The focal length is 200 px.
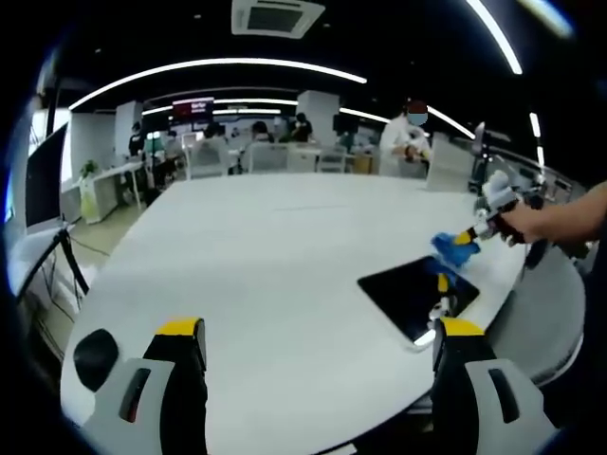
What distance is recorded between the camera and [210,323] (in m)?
0.23

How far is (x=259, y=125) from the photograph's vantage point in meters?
2.11

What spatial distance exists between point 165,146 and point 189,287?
3819mm

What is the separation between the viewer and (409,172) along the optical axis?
5.354 ft

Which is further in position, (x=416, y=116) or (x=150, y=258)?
(x=416, y=116)

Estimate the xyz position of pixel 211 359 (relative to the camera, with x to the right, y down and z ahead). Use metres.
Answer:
(-0.124, 0.159, 0.185)

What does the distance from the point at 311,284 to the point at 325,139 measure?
4.98m

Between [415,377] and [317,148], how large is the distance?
11.255 ft

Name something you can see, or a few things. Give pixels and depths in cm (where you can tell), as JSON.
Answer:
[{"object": "cloth", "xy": [455, 248], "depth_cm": 36.9}, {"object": "mirror", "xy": [413, 296]}]

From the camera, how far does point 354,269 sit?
38.1 cm

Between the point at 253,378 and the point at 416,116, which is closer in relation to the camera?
the point at 253,378

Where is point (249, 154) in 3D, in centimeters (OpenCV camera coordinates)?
(-67.4, -82.1, 198.5)

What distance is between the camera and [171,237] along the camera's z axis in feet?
1.42

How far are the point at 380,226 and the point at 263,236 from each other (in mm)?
346

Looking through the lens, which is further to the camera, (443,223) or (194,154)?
(194,154)

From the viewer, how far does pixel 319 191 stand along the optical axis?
88.0 centimetres

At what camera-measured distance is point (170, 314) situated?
0.759 ft

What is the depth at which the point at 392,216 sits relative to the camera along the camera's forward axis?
2.187 feet
